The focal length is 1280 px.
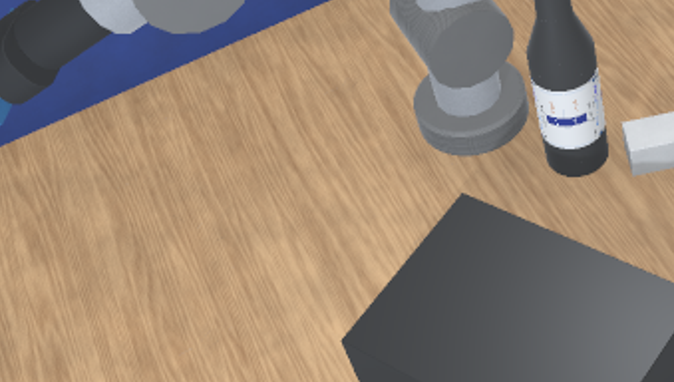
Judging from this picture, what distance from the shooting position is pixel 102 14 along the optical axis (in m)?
0.916

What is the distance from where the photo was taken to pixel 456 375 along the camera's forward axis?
0.994m

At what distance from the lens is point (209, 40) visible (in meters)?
1.422

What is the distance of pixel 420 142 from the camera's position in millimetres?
1267

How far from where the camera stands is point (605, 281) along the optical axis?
39.94 inches

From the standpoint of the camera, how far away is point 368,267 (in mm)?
1180

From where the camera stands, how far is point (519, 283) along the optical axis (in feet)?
3.395

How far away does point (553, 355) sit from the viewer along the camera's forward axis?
38.68 inches
